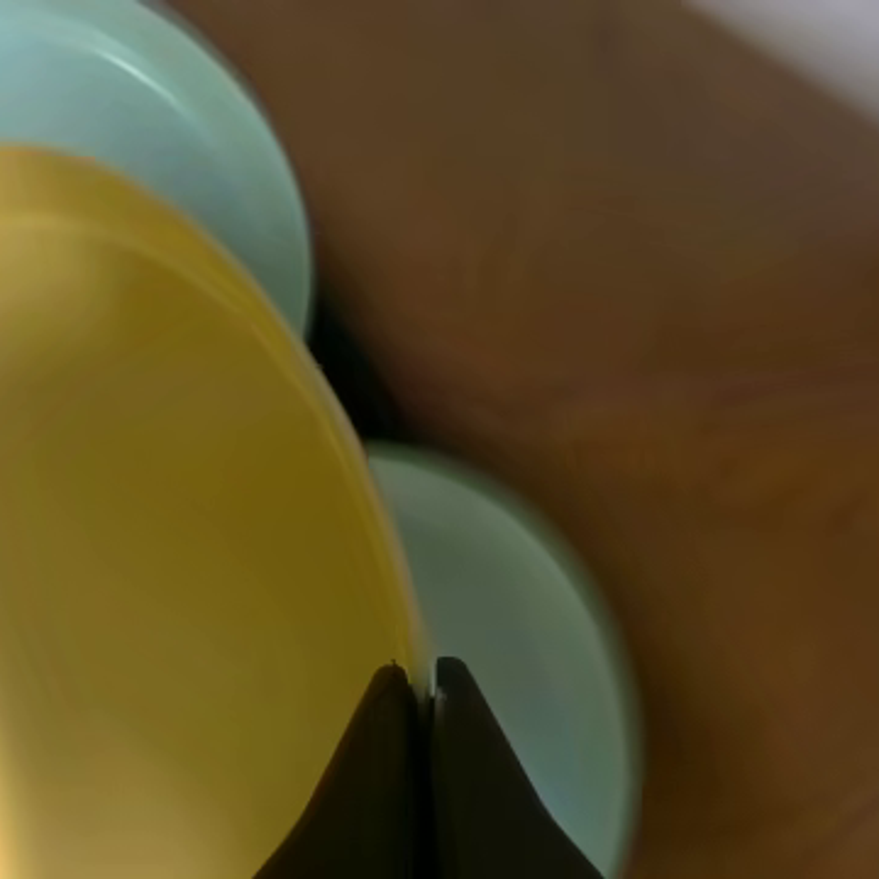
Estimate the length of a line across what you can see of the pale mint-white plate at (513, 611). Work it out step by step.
Actual size ≈ 17.8 cm
Edge pixels: (390, 447), (638, 791)
Size in the image = √((638 - 390)² + (791 - 447)²) = 424 px
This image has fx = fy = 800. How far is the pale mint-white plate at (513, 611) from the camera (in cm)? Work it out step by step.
Depth = focal length · actual size / size in the image = 800 · 17.8 / 424 = 33.6 cm
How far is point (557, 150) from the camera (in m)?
0.410
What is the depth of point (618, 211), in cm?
42.0
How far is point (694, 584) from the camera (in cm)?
37.7
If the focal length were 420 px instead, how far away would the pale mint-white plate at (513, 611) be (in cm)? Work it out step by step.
Depth = focal length · actual size / size in the image = 420 · 17.8 / 424 = 17.6 cm
